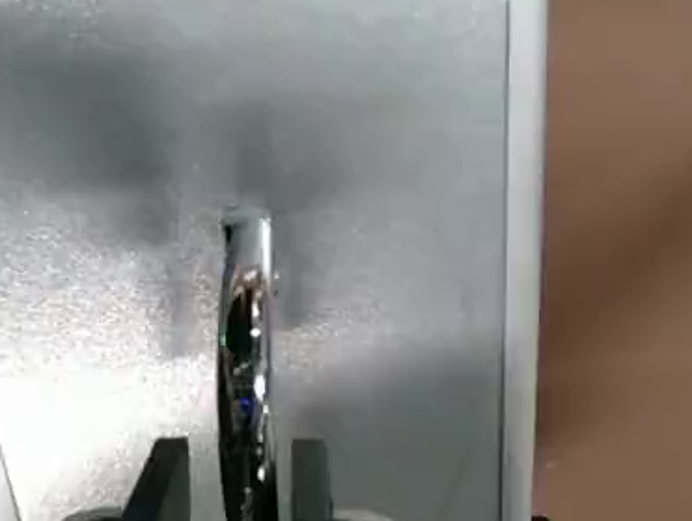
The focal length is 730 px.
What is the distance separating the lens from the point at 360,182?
16.7 centimetres

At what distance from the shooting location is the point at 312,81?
0.524 feet

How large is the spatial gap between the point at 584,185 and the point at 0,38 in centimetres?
30.4

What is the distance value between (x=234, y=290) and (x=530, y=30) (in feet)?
0.300

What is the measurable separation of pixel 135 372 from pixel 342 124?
7.5cm

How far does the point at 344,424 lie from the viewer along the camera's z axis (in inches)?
7.38

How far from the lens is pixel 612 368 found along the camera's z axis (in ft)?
1.388

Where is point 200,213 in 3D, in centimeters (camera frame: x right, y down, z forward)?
(-3.2, -1.0, 15.8)

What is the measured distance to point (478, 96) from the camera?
0.561 ft

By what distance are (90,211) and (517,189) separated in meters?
0.100

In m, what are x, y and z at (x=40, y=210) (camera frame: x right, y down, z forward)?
(-0.065, -0.011, 0.148)

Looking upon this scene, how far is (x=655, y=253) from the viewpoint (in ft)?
1.321

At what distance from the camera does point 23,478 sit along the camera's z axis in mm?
171

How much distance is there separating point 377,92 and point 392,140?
0.012m

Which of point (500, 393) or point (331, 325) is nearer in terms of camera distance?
point (331, 325)

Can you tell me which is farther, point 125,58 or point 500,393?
point 500,393

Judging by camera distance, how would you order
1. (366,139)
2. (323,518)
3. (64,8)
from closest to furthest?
(323,518) → (64,8) → (366,139)

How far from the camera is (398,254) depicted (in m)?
0.175

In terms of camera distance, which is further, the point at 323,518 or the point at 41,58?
the point at 41,58

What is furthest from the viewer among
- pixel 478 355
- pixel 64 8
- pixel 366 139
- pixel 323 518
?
pixel 478 355

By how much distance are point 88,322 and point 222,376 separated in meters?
0.040

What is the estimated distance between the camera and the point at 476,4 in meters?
0.164

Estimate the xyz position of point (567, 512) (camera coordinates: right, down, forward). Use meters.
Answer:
(0.133, 0.152, 0.453)
